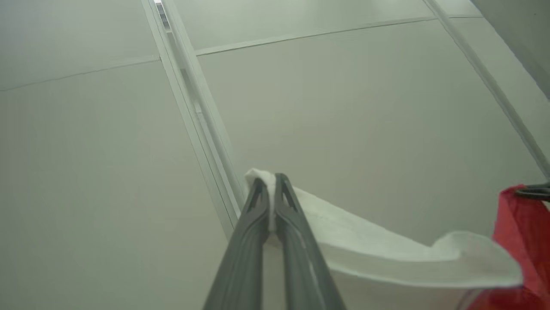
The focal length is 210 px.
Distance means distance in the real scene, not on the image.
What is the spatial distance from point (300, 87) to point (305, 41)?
0.145 m

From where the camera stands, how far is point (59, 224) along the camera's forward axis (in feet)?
1.072

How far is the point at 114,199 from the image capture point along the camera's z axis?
367 millimetres

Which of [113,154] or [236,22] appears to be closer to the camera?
[113,154]

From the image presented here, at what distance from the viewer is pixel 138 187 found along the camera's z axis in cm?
38.3

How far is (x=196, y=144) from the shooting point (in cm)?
43.9

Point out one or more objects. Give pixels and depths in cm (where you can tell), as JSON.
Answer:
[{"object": "garment", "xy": [386, 253]}, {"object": "red cloth", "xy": [516, 232]}, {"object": "pale ceiling rail", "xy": [194, 108], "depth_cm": 46.4}]

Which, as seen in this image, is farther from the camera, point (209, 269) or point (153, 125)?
point (153, 125)

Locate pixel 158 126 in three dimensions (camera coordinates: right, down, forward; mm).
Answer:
(-242, -78, 431)

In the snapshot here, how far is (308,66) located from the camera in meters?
0.557

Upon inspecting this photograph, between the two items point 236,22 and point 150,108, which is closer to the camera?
point 150,108

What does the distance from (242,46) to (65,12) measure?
0.442 metres

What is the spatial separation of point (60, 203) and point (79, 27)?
422 millimetres

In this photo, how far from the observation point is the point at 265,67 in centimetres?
52.5

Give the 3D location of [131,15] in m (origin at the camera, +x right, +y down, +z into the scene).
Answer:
(-0.359, -0.372, 0.505)

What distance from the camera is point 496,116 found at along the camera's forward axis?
0.648 metres

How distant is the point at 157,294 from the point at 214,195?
18.6 centimetres

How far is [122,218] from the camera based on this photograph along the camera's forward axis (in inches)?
14.04
